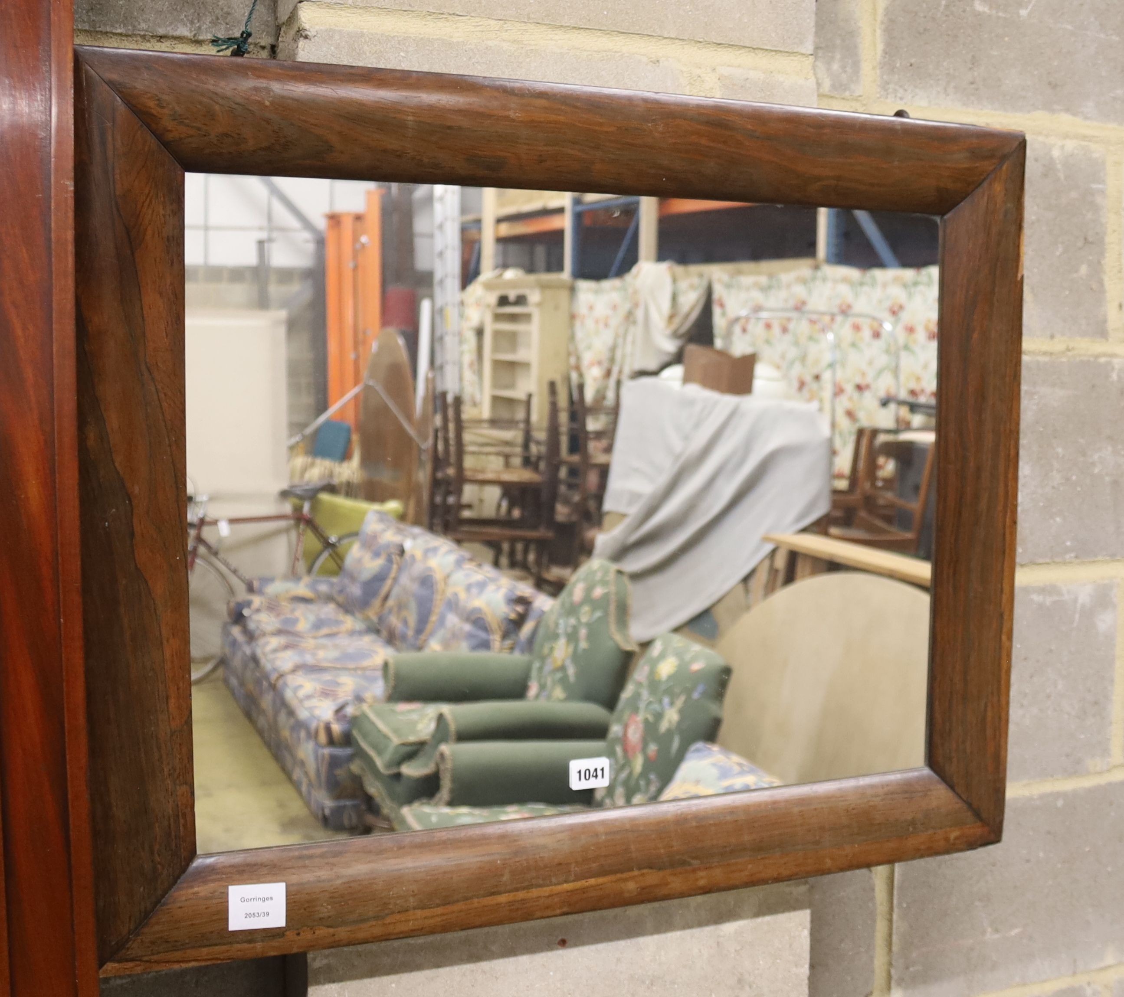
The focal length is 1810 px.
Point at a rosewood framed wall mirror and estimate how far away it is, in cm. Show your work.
Location: (527, 500)
Endpoints: (82, 554), (1013, 439)
Apparent size = sqrt((1013 - 82)^2 + (554 - 439)^2) = 938 px
Actual size ≈ 80.1 cm
Depth = focal length * actual size / apparent size = 1810 * 80.1 / 938 = 154.6 cm
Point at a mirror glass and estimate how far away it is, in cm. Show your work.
Location: (545, 500)
Endpoints: (191, 540), (933, 461)
Apparent size = sqrt((933 - 191)^2 + (540 - 461)^2) = 746 px
Actual size ≈ 64.7 cm
Depth = focal length * actual size / apparent size = 1810 * 64.7 / 746 = 157.0 cm
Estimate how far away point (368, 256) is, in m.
1.459
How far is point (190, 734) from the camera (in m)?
1.421
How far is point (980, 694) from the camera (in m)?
1.675
